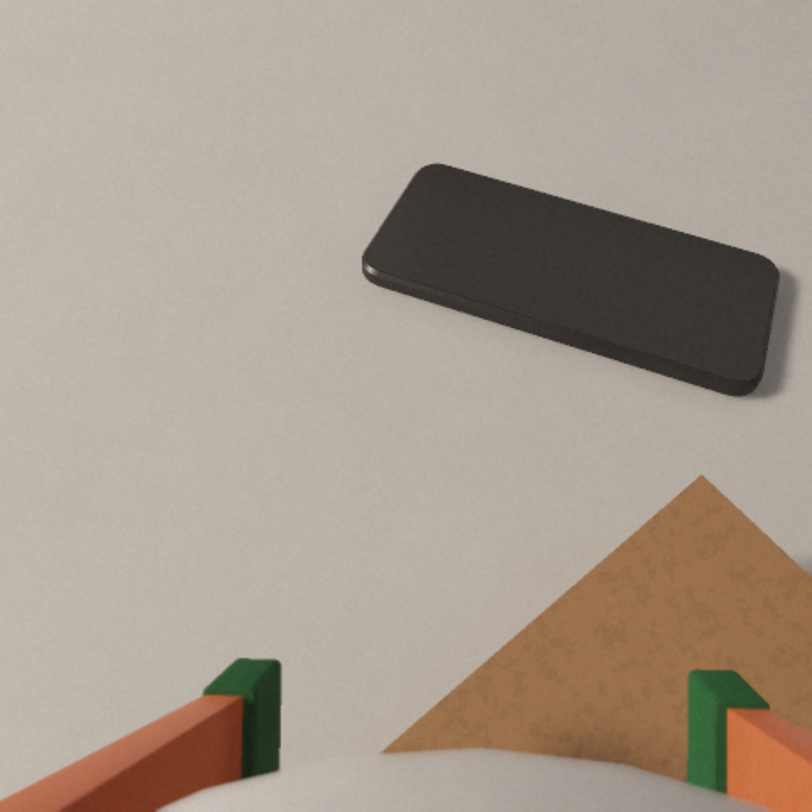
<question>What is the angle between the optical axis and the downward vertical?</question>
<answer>about 37°</answer>
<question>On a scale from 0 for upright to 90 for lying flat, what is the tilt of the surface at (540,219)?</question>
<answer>about 90°</answer>
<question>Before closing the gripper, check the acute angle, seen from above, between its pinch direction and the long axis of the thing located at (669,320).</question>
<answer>about 18°</answer>
